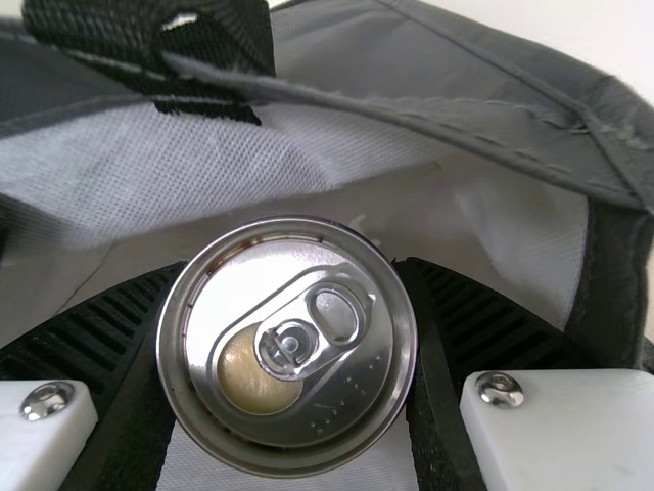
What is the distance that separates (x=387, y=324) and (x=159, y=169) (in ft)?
0.237

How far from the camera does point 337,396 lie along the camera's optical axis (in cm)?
8.3

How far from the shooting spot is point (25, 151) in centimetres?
10.2

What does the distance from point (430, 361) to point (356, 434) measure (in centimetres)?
2.2

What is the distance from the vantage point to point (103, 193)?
10.8 cm

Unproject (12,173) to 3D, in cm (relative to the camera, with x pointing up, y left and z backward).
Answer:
(1.8, 8.1, -10.2)

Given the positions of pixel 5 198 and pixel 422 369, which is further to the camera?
pixel 5 198

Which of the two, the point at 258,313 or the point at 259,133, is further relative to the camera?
the point at 259,133

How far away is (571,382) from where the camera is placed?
6.5cm

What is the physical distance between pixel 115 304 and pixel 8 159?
0.049 metres

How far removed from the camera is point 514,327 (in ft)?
0.278

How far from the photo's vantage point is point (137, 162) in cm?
10.6

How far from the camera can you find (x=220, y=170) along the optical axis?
11.0 centimetres

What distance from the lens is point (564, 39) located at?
263mm

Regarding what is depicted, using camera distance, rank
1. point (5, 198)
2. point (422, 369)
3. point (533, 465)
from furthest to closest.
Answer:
point (5, 198)
point (422, 369)
point (533, 465)

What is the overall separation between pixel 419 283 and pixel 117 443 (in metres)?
0.071

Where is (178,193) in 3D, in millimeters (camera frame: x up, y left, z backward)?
(14, 41, -111)

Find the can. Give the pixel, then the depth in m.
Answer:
(307, 409), 0.083 m
